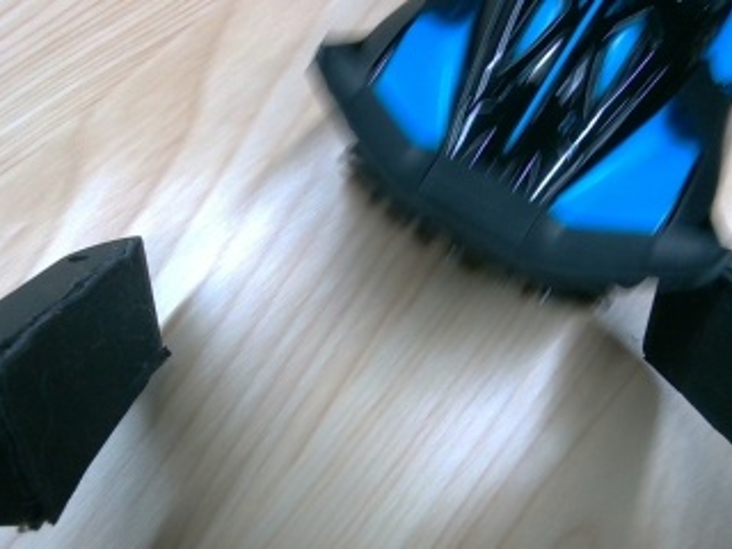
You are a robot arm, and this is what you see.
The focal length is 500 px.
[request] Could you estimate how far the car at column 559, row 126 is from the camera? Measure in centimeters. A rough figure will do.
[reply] Roughly 8 centimeters.
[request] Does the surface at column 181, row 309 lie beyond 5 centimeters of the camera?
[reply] Yes.
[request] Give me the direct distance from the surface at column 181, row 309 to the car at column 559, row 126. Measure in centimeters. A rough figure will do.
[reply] Roughly 8 centimeters.
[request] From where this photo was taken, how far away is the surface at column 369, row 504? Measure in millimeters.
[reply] Roughly 86 millimeters.
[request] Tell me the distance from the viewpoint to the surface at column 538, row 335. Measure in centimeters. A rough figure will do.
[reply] Roughly 10 centimeters.
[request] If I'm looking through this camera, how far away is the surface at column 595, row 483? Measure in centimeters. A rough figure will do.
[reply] Roughly 9 centimeters.
